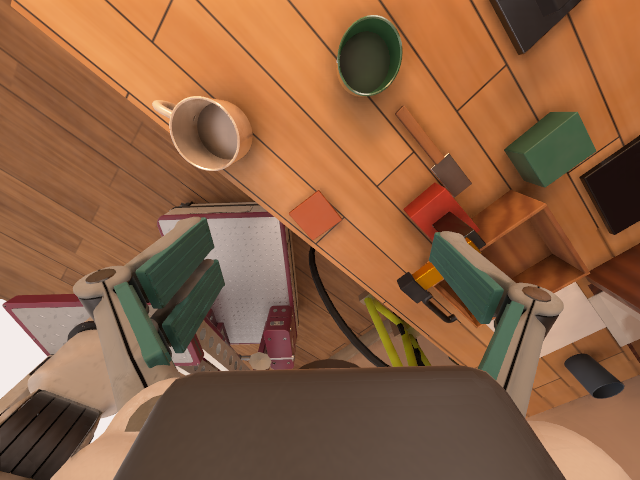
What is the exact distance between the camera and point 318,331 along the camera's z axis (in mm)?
1628

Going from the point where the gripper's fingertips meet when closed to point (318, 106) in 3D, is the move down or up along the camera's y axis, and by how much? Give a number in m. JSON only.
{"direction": "up", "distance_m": 0.209}

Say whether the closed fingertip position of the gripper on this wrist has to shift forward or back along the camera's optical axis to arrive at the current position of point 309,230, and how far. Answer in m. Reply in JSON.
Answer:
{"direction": "forward", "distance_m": 0.316}

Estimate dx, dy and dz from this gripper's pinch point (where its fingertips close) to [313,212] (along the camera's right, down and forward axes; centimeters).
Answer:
(-1.4, -5.6, 29.9)

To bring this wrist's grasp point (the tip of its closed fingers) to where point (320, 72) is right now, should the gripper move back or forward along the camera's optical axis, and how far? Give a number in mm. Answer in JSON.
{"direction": "forward", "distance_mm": 205}

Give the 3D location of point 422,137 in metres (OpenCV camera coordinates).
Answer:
(0.161, -0.161, 0.370)

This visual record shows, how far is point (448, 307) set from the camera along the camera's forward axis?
55.4 centimetres

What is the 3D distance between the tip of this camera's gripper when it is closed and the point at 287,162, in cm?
30.3

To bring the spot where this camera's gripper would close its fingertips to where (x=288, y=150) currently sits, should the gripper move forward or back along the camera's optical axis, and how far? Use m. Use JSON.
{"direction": "forward", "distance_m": 0.255}

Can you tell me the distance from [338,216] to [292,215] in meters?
0.09

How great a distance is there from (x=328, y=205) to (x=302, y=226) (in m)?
0.06

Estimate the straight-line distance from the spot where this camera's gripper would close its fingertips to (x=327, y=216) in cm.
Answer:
30.7

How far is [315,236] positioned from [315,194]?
0.08 metres

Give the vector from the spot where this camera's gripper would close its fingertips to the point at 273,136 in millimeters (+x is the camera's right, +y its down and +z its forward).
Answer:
(-77, -172, 245)

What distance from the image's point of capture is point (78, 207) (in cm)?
119.7

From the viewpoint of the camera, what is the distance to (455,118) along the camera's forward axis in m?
0.37

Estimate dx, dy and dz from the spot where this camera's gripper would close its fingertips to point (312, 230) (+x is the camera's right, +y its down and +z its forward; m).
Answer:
(-0.016, -0.023, 0.316)

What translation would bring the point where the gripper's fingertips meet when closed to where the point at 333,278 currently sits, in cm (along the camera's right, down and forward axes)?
(7.9, 22.6, 127.8)

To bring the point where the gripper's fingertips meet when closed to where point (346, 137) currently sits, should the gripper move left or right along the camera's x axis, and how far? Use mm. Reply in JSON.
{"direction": "right", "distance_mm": 41}

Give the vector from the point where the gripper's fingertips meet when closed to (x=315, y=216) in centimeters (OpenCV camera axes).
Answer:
(-1.0, -4.9, 30.3)
